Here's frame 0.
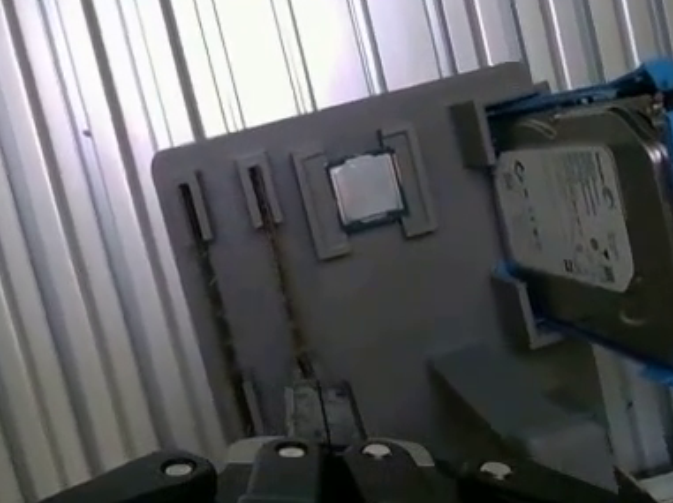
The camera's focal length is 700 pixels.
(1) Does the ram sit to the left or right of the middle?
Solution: Left
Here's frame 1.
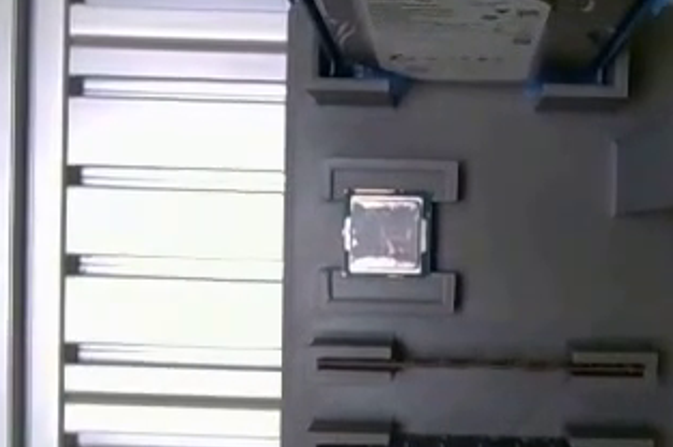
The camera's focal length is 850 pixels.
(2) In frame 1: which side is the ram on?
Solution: Right
